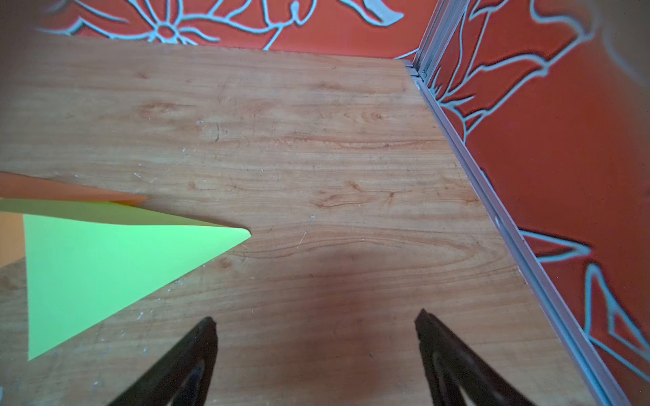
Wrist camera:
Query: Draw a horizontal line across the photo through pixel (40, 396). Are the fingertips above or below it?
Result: above
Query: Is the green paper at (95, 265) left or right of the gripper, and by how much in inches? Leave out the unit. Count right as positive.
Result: -5.4
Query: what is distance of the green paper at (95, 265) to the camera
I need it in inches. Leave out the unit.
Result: 5.5
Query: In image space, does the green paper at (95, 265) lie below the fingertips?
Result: no
